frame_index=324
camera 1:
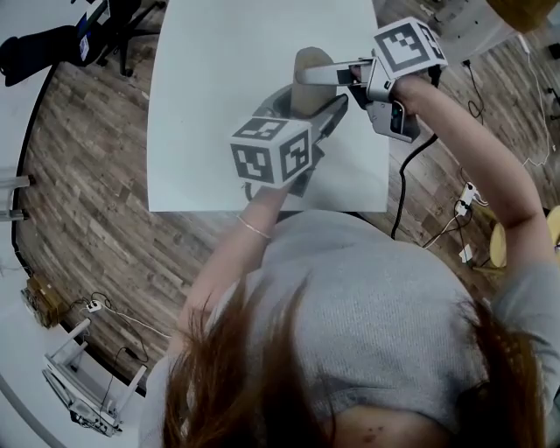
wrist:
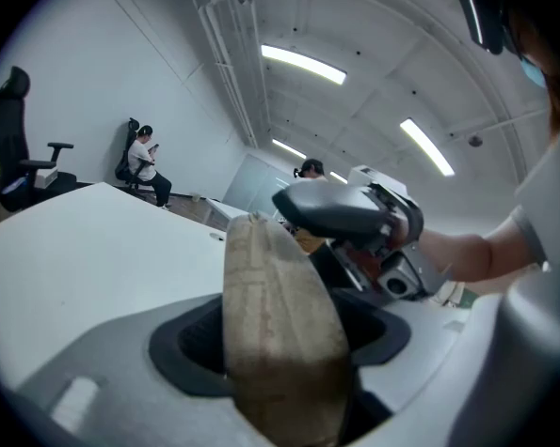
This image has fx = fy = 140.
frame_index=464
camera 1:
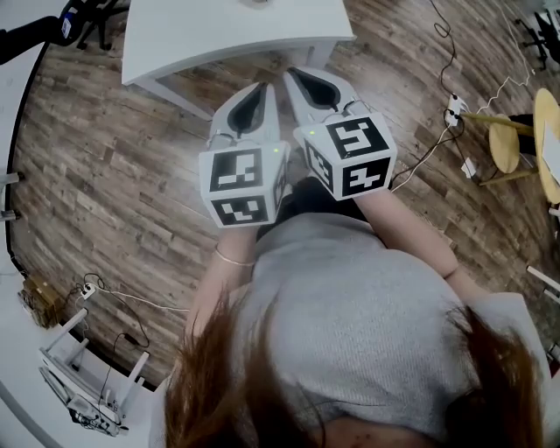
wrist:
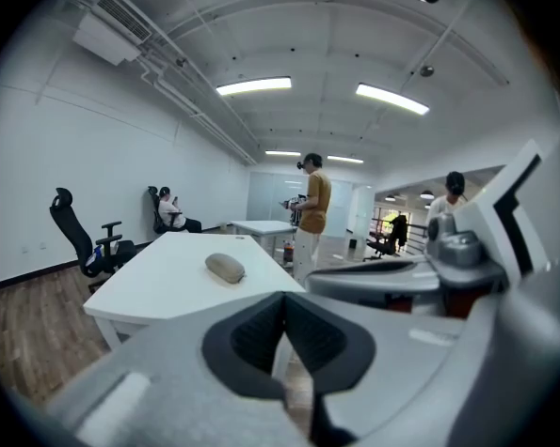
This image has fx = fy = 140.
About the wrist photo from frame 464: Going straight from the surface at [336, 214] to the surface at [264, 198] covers 2.9 m.
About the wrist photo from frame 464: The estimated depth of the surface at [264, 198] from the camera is 5.6 m.
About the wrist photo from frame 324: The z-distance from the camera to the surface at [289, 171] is 5.0 m.
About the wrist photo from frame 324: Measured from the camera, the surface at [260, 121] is 4.1 m away.
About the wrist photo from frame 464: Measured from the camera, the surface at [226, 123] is 3.3 m away.
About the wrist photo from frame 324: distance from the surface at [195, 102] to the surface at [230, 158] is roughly 2.4 m
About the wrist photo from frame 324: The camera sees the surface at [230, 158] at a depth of 4.4 m.
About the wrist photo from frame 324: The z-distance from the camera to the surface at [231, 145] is 4.1 m.
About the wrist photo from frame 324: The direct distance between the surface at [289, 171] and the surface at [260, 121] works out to 2.0 m.
